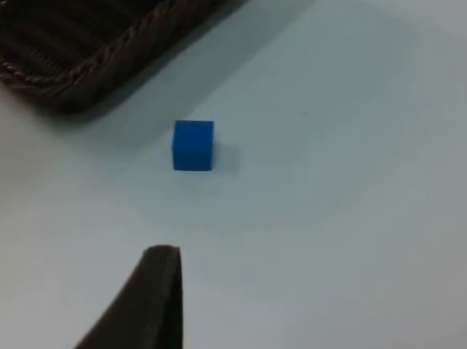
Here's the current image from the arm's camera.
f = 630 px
Ignoring how they appear in the image, which is bigger: the basket at x=45, y=2 or the small blue block at x=194, y=136?
the basket
Compared with the small blue block at x=194, y=136, is the basket at x=45, y=2 down or up in the picture?
up
Measured against the basket at x=45, y=2, does the small blue block at x=194, y=136 sit left or right in the frame?
right
